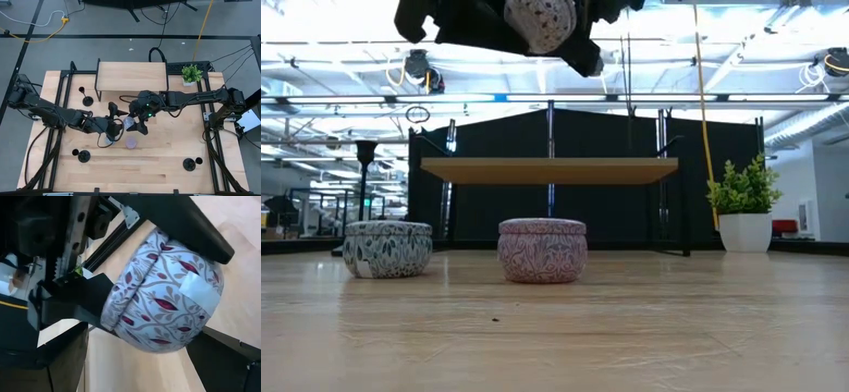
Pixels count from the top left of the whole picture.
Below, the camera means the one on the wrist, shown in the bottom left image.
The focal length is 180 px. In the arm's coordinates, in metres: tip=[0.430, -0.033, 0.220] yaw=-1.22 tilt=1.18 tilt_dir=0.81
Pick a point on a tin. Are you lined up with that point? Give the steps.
Tin: at (159, 294)
Going straight down, the gripper lands at: (247, 378)
Error right in the image ≈ 0.038 m (measured parallel to the ground, though from here the point appears left of the landing spot)
Error up in the image ≈ -0.011 m (measured parallel to the ground, though from here the point appears above the landing spot)
Image right, in the arm's axes = (cos(yaw), sin(yaw)) = (cos(-1.22), sin(-1.22)) = (0.344, -0.939)
Image up, in the arm's axes = (-sin(yaw), cos(yaw)) = (0.939, 0.344)
Move = error right × image right + error up × image up = 0.038 × (0.344, -0.939) + (-0.011) × (0.939, 0.344) = (0.003, -0.039) m
Goal = tip + move = (0.430, -0.033) + (0.003, -0.039) = (0.433, -0.072) m
Distance to move = √(0.003² + (-0.039)²) = 0.039 m
Lined up (within 0.02 m)? 0.039 ≥ 0.02, so no
